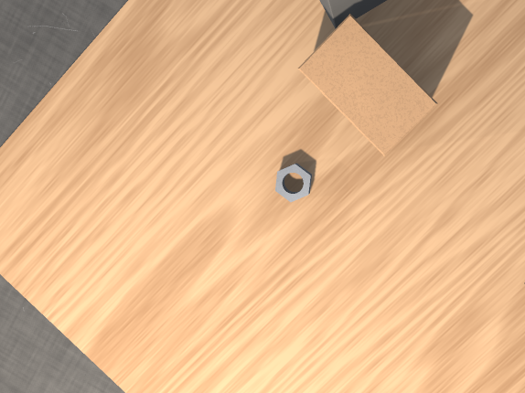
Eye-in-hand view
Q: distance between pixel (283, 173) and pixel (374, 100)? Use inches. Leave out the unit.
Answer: 3.0
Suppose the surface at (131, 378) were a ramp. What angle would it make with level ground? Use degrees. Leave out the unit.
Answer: 0
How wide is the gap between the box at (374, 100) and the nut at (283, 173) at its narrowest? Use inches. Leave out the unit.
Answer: 1.5
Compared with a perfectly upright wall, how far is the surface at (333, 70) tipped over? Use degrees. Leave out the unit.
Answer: 90
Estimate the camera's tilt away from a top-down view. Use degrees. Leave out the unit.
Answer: 11
